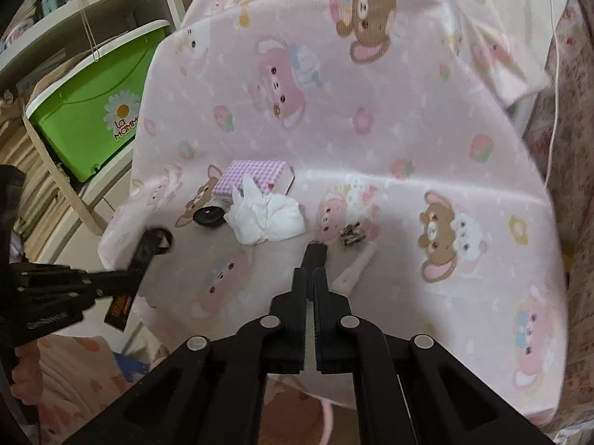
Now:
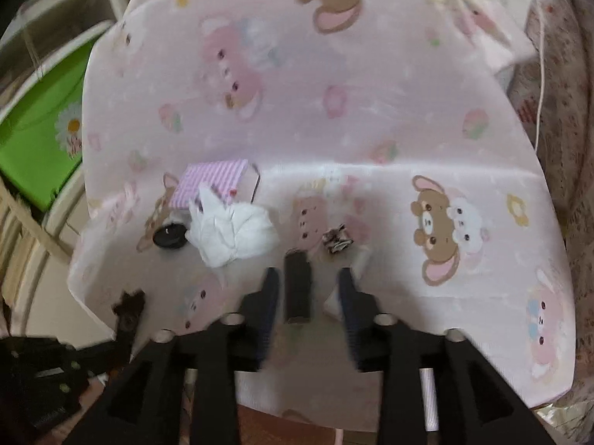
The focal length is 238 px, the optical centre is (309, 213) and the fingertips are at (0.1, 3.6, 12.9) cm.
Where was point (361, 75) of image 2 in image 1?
[385, 100]
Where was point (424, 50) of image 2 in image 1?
[437, 83]
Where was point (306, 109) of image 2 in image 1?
[339, 125]
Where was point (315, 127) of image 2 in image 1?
[345, 141]
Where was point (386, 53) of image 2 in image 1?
[407, 83]
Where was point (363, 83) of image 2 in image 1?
[387, 107]
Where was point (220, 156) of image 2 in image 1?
[262, 156]
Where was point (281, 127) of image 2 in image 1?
[317, 137]
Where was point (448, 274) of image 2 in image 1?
[444, 275]
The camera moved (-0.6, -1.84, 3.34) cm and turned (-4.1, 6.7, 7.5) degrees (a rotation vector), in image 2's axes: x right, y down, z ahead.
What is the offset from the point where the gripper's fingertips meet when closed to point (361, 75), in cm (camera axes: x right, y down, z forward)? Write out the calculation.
Match in image 1: (385, 100)
Lens distortion: too large to triangulate
Depth ≈ 14.3 cm
Right of the camera ≈ 3.6 cm
Down from the camera ≈ -9.6 cm
From the fingertips = (right, down, depth) - fingertips = (3.6, -9.6, 14.3) - (0.1, 3.6, 12.9) = (3.5, -13.2, 1.4) cm
Between the fingers? no
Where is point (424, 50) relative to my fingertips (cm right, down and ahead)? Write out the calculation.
Match in image 1: (437, 83)
Lens distortion: large, but it has little effect on this depth
Corrected for the turn = (437, 83) rotated by (4.1, -6.7, -7.5) degrees = (389, 53)
Disparity in x = 389 - 424 = -35 px
Pixels from centre = 389 - 309 = 80 px
Depth = (focal length × move right - pixels from centre × move ahead) / disparity = (238 × (-0.6) - 80 × 3.34) / (-35) = (-142.8 - 267.2) / (-35) = -410 / (-35) = 11.7 cm
Right of the camera ≈ 7.6 cm
Down from the camera ≈ -10.8 cm
From the fingertips = (right, down, depth) - fingertips = (7.6, -10.8, 11.7) - (0.1, 3.6, 12.9) = (7.5, -14.4, -1.2) cm
Between the fingers? no
